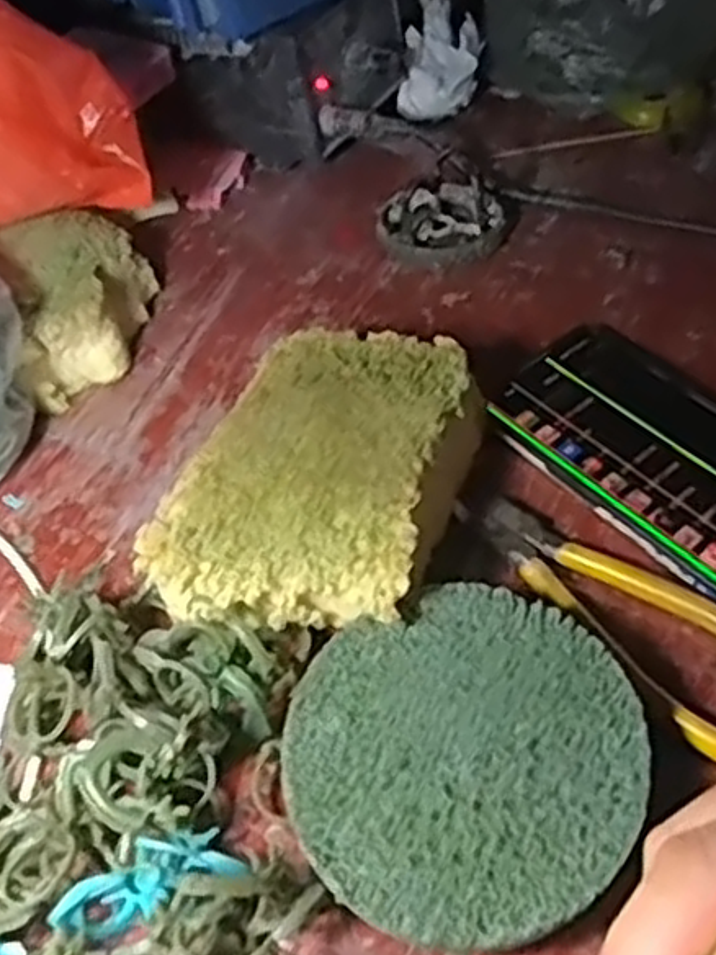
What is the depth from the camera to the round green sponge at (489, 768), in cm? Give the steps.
Opposite edges: (470, 581), (470, 954)
Physical span across the line of sight ≈ 11.7 cm
Span in pixels = 954 − 581 = 373 px
Focal length ≈ 1010 px
Depth = focal length × physical span / span in pixels = 1010 × 11.7 / 373 = 31.7 cm
